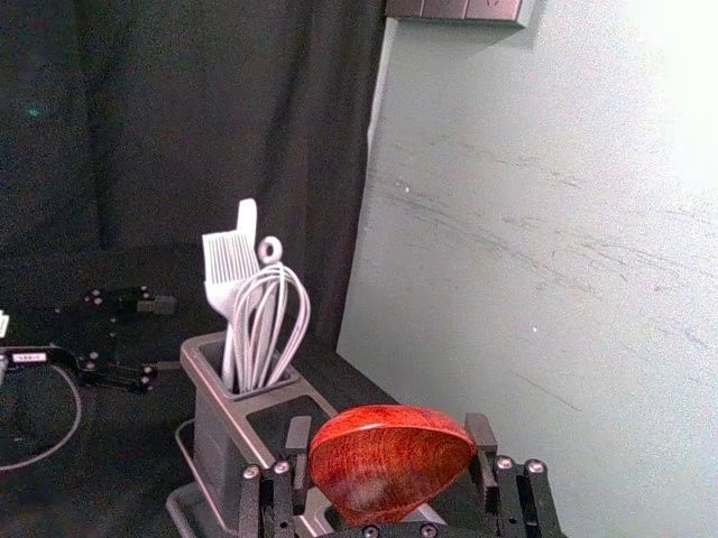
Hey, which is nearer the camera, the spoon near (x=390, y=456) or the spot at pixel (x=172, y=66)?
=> spoon near (x=390, y=456)
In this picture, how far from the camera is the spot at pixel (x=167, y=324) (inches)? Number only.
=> 24.4
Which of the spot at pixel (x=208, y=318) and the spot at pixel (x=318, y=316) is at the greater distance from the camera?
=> spot at pixel (x=318, y=316)
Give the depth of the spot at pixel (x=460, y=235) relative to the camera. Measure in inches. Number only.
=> 31.3
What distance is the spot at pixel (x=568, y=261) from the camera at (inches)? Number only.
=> 26.2
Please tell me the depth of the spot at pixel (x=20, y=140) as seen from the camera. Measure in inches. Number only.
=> 24.4
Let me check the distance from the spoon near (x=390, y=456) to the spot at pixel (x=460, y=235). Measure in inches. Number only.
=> 27.1
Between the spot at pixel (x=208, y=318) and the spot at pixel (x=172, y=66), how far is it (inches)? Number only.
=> 16.1
